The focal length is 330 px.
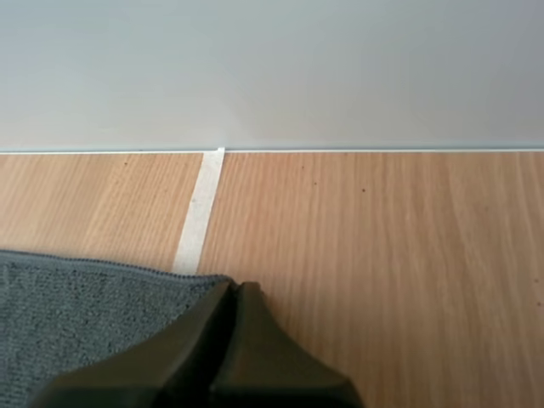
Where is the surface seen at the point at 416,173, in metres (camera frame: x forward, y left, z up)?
(0.133, -0.057, 0.013)

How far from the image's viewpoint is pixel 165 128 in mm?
155

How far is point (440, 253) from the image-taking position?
119 mm

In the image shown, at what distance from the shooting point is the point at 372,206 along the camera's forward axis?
0.434ft

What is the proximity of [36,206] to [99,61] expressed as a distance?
0.102m

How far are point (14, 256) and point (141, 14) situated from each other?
14.2 cm

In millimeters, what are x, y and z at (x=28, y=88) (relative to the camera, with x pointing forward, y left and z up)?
(143, 108, 52)

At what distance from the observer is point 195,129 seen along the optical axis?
152mm

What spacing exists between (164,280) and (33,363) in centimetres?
6.1

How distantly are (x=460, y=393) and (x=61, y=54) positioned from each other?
180 mm

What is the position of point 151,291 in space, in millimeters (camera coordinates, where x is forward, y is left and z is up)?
(135, 51, -35)

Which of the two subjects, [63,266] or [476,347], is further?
[63,266]

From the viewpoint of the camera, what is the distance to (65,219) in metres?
0.170

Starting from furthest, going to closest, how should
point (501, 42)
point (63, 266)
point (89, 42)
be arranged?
1. point (63, 266)
2. point (89, 42)
3. point (501, 42)

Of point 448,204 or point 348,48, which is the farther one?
point 448,204

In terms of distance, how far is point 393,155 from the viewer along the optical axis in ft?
0.456

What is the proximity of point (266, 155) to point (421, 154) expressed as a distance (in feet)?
0.221

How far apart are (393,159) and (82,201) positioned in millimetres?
156

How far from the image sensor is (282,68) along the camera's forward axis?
113 millimetres

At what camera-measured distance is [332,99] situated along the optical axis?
0.124m

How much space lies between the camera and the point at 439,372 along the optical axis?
0.105m

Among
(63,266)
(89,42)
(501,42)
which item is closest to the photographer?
(501,42)

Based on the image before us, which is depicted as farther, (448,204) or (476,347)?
(448,204)
